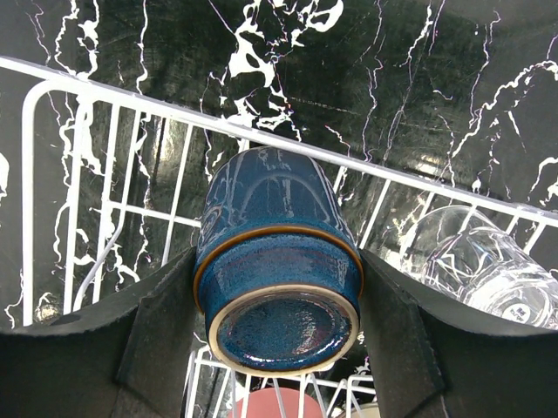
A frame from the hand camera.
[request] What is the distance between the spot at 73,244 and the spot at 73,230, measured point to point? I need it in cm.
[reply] Approx. 1.2 cm
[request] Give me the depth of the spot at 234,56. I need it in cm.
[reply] Approx. 19.9 cm
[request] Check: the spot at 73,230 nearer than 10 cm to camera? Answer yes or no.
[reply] No
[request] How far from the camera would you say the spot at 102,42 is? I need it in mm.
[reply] Approx. 195 mm
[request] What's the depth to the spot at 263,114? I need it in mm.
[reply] Approx. 212 mm
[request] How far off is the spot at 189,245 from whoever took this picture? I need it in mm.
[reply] Approx. 244 mm
